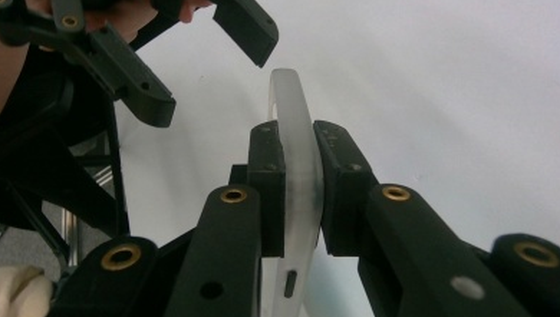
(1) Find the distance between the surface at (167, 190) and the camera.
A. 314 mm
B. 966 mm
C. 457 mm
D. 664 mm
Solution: A
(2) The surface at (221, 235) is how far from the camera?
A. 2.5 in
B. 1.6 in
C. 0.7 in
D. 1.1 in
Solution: A
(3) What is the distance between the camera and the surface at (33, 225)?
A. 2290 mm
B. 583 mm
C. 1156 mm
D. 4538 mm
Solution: C
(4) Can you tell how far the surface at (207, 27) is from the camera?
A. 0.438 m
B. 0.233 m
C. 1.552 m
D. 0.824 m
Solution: A
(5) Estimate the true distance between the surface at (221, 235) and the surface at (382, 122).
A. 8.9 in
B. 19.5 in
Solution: A
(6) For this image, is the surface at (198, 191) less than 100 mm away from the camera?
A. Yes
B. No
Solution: B
